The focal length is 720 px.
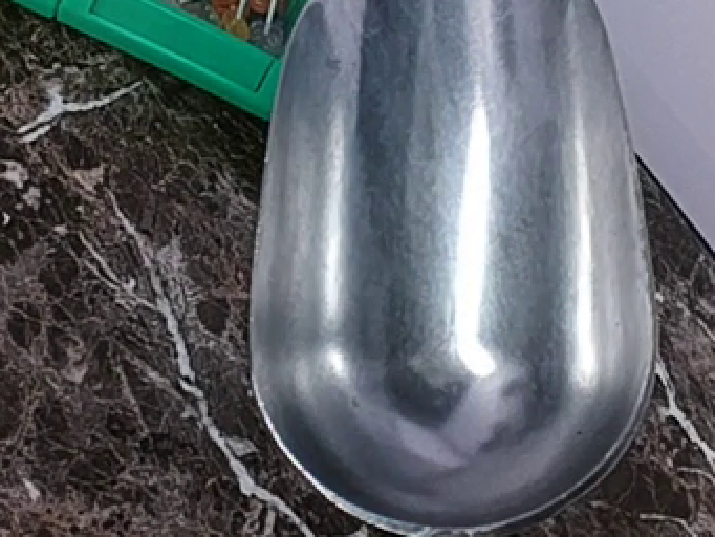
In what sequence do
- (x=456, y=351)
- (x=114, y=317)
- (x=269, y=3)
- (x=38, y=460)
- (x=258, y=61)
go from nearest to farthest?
(x=456, y=351) < (x=38, y=460) < (x=114, y=317) < (x=258, y=61) < (x=269, y=3)

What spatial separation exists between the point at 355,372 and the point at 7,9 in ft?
1.083

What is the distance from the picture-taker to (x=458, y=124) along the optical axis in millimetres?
92

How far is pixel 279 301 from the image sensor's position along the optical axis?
0.309ft

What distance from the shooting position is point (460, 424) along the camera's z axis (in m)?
0.084

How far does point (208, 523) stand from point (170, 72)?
0.667 ft

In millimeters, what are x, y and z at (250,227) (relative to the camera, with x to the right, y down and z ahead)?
(-52, -19, 344)

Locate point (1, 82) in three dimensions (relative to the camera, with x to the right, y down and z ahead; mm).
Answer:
(-173, -84, 309)

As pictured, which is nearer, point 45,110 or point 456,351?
point 456,351

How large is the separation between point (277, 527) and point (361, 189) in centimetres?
23.6

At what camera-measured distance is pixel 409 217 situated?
9.0 cm

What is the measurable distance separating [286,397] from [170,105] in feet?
0.944

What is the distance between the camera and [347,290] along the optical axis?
89mm

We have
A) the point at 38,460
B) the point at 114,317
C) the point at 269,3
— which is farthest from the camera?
the point at 269,3

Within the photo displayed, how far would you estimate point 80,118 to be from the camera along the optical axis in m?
0.323

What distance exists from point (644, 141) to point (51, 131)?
1.409ft

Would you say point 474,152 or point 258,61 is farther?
point 258,61

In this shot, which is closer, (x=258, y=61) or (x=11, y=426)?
(x=11, y=426)

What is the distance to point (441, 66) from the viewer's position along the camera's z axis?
94 mm

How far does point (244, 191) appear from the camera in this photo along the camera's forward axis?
350 millimetres

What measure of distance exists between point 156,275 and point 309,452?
0.785 ft

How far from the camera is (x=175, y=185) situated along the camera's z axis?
333mm

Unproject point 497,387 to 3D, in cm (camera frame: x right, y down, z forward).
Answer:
(1.7, 1.4, 8.4)
